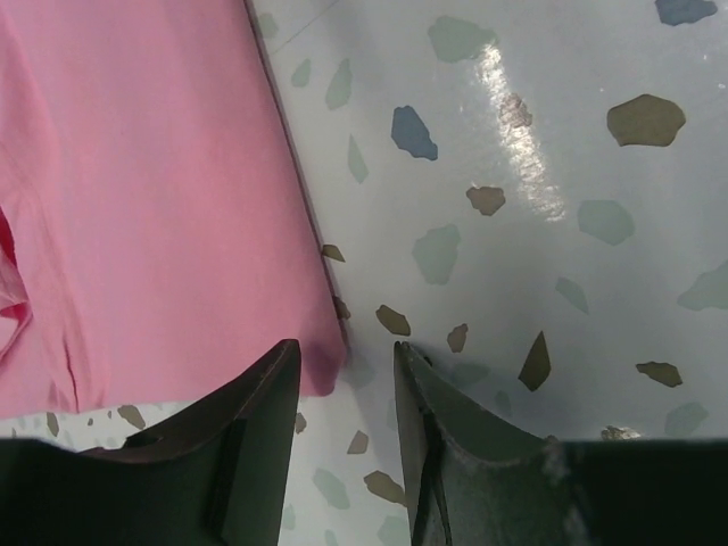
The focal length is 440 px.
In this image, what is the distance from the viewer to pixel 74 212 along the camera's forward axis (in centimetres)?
23.0

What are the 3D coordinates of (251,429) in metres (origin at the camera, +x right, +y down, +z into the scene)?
(-0.023, 0.029, 0.084)

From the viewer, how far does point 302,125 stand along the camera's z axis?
153 mm

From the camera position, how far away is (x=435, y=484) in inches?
2.64

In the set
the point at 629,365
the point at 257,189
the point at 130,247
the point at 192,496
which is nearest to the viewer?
the point at 192,496

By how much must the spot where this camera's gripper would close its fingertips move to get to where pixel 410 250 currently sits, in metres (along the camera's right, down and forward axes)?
(0.021, -0.033, -0.005)

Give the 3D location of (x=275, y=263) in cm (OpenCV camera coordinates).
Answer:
(-3.6, -0.5, 16.8)

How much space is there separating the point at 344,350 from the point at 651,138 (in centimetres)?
11.4

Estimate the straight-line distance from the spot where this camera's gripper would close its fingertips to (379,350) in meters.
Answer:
0.01

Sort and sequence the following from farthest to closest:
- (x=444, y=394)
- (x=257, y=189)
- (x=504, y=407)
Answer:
(x=257, y=189) → (x=504, y=407) → (x=444, y=394)

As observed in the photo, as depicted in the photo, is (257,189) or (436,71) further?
(257,189)

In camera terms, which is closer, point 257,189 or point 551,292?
point 551,292

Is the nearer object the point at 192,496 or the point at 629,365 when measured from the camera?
the point at 192,496

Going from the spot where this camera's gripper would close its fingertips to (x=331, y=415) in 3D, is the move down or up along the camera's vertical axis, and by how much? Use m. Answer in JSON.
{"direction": "down", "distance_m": 0.030}

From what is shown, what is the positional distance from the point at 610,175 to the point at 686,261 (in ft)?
0.09

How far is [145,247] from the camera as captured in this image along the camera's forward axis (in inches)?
8.24

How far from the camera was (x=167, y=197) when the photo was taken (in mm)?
195

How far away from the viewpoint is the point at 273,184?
16.4cm

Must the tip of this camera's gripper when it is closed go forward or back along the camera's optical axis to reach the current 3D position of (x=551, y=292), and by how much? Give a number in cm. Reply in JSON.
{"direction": "back", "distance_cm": 2.4}

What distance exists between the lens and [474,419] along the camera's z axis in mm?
83

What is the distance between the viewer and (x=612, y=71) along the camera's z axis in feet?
0.35

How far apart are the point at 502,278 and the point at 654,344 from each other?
42 millimetres

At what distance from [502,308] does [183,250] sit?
13.9 cm

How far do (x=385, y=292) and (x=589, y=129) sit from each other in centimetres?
7.7

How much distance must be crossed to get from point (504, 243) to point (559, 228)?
0.01 meters

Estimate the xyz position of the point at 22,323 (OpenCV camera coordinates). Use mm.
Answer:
(-216, 29, 272)

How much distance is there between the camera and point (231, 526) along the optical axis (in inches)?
2.82
